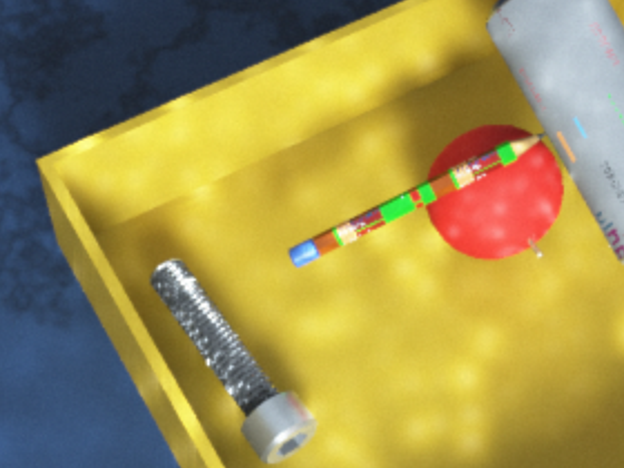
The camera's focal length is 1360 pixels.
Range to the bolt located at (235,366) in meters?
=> About 0.63 m from the camera.
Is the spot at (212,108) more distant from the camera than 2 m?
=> No
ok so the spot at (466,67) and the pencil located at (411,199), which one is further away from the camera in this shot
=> The farther one is the spot at (466,67).
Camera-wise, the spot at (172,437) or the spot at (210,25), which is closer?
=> The spot at (172,437), I think.
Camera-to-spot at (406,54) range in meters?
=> Approximately 0.71 m.
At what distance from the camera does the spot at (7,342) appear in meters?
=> 0.66 m, roughly.
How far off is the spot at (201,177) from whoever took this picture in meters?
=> It's about 0.70 m away.
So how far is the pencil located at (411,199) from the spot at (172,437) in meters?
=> I get 0.16 m.
